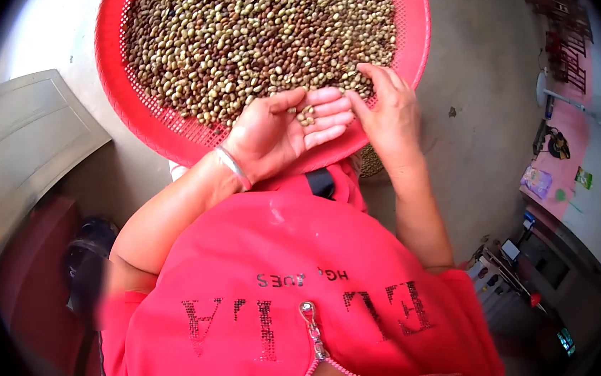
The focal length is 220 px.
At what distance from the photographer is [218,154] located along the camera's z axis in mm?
221

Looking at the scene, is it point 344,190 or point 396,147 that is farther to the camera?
point 344,190

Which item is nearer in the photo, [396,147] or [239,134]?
[239,134]

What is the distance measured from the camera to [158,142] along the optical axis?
22.9 cm

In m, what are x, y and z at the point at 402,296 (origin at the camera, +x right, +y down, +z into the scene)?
(0.082, 0.089, 0.150)

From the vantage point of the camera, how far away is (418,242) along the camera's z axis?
0.269 metres

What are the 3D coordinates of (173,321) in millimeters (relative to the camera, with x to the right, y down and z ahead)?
(-90, 94, 114)

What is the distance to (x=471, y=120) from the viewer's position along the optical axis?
0.990m

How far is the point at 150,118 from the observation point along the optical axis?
9.15 inches

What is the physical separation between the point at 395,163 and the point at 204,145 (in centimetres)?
25.8

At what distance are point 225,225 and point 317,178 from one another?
0.145 meters

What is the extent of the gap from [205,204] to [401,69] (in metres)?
0.348

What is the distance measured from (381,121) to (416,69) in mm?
138

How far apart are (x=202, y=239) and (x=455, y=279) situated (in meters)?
0.269

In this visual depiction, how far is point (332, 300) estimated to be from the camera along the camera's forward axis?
0.460ft

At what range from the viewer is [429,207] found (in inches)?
10.20

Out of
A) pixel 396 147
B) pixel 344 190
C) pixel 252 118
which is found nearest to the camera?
pixel 252 118

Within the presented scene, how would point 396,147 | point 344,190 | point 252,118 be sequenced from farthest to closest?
point 344,190 > point 396,147 > point 252,118

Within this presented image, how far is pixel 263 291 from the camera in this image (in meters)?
0.145

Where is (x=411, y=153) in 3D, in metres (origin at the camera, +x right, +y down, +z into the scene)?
(0.136, -0.042, 0.243)

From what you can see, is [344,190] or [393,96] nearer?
[393,96]

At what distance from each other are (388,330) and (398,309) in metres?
0.021

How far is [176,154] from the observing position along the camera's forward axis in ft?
0.799
